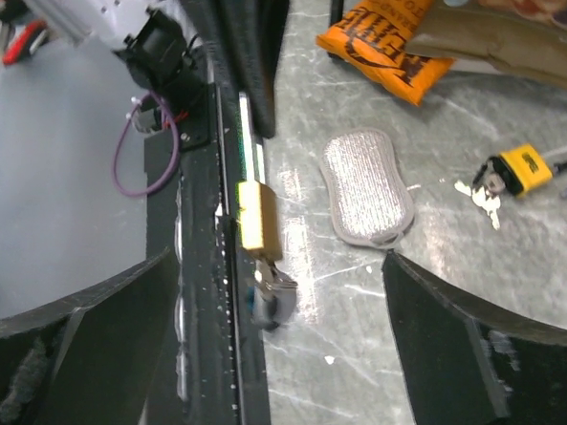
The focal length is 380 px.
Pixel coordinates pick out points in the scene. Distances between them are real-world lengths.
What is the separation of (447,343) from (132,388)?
8.9 cm

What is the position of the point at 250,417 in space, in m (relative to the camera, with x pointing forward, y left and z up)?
(0.406, 0.035, -0.224)

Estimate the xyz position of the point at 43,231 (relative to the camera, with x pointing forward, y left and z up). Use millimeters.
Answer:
(607, 385, -31)

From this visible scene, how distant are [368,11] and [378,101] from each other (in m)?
0.11

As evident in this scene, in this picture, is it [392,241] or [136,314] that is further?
[392,241]

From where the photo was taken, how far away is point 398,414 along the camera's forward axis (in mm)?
359

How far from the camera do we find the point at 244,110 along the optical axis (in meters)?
0.16

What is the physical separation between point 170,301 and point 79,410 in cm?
6.1

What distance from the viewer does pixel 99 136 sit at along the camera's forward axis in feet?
2.13

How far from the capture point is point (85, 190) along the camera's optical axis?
0.61 meters

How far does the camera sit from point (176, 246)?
1.674ft

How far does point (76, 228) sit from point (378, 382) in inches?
19.20

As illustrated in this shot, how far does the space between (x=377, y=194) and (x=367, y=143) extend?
0.231ft

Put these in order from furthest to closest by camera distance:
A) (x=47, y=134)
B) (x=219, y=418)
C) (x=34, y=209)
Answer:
(x=47, y=134) > (x=34, y=209) > (x=219, y=418)

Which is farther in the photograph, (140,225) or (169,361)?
(140,225)

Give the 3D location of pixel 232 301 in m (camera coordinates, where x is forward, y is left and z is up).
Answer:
(0.462, 0.062, -0.109)

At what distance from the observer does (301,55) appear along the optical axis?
57.2 cm

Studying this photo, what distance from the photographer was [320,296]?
42.6 centimetres

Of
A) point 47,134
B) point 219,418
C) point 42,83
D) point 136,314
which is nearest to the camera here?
point 136,314

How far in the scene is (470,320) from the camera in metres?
0.08

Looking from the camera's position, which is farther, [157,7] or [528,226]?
[157,7]

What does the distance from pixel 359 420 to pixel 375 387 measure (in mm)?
36

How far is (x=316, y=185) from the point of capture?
1.579 ft
